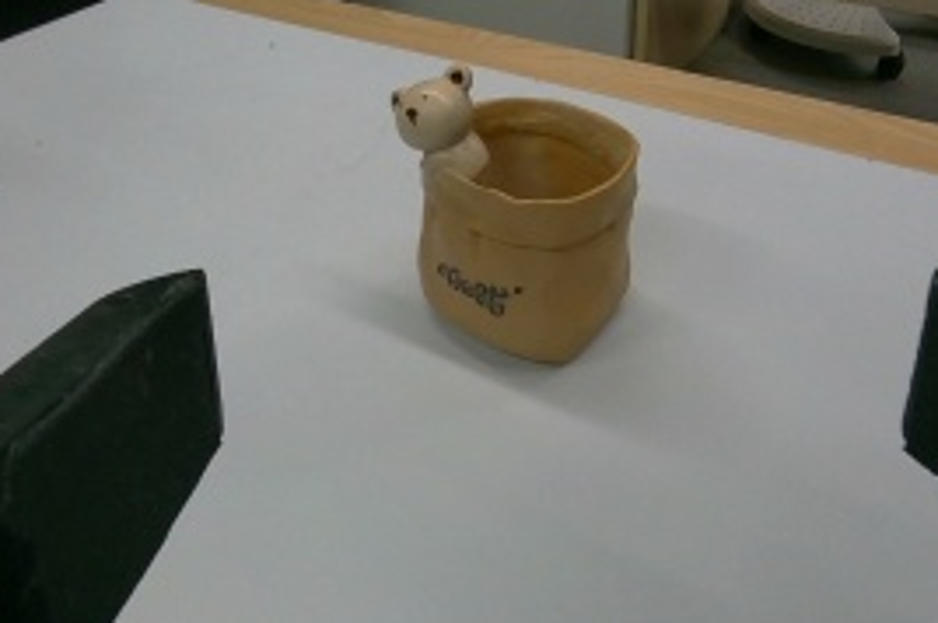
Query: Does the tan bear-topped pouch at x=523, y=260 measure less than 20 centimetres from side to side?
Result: yep
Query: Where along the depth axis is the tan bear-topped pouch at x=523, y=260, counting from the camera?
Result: 0.262 metres
